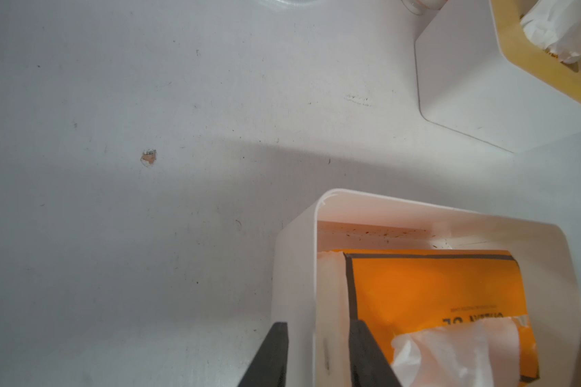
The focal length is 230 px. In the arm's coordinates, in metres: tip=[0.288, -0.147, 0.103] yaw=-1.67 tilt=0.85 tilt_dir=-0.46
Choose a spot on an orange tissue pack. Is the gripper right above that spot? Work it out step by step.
Orange tissue pack: pixel (432, 285)
Going straight down, the gripper lands at: (309, 327)
Gap right in the picture: about 0.081 m
Gap up in the picture: about 0.014 m
Picture right, in the arm's axes = (cos(yaw), sin(yaw)) = (cos(-1.67), sin(-1.67)) = (-0.099, -0.995)
Picture up, in the arm's axes = (-sin(yaw), cos(yaw)) = (0.995, -0.099)
Move = gap right * picture right + gap up * picture up = 0.081 * (-0.099, -0.995) + 0.014 * (0.995, -0.099) = (0.006, -0.082) m
Target = tip + move = (0.288, -0.147) + (0.006, -0.082) = (0.294, -0.229) m
Length of the move = sqrt(0.006^2 + (-0.082)^2) = 0.082 m
Lined up (within 0.02 m)? 0.082 >= 0.02, so no
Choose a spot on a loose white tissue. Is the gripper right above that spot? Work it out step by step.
Loose white tissue: pixel (457, 349)
Going straight down, the gripper lands at: (309, 327)
Gap right in the picture: about 0.074 m
Gap up in the picture: about -0.013 m
Picture right, in the arm's axes = (cos(yaw), sin(yaw)) = (cos(-1.67), sin(-1.67)) = (-0.099, -0.995)
Picture up, in the arm's axes = (-sin(yaw), cos(yaw)) = (0.995, -0.099)
Move = gap right * picture right + gap up * picture up = 0.074 * (-0.099, -0.995) + (-0.013) * (0.995, -0.099) = (-0.020, -0.072) m
Target = tip + move = (0.288, -0.147) + (-0.020, -0.072) = (0.268, -0.219) m
Length of the move = sqrt((-0.020)^2 + (-0.072)^2) = 0.075 m
Lined up (within 0.02 m)? 0.075 >= 0.02, so no
